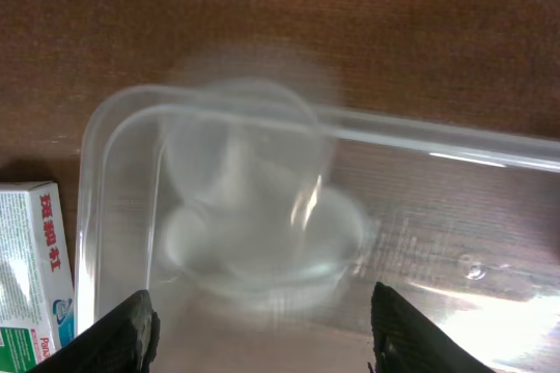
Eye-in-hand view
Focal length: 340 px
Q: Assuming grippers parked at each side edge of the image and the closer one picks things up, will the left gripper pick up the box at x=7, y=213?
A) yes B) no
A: A)
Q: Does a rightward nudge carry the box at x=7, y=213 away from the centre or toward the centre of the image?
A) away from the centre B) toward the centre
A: B)
